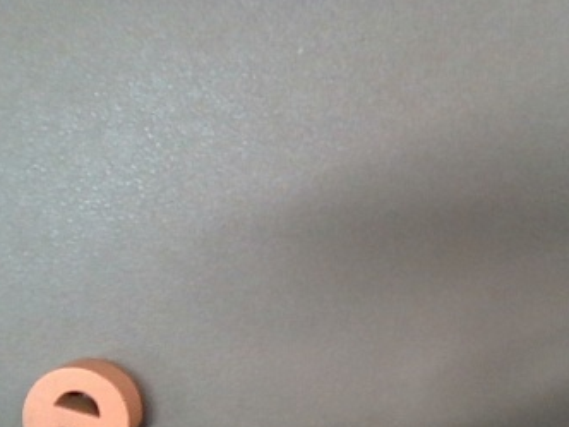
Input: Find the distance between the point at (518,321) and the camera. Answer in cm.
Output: Roughly 14.6 cm from the viewpoint.
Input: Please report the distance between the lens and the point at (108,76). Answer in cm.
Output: Roughly 15.8 cm.
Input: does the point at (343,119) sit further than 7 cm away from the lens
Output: yes
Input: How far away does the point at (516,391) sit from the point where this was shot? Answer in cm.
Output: Somewhere near 14.7 cm.
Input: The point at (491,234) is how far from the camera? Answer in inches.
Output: It's 5.8 in away.
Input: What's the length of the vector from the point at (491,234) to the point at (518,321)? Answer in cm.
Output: My estimate is 2.1 cm.
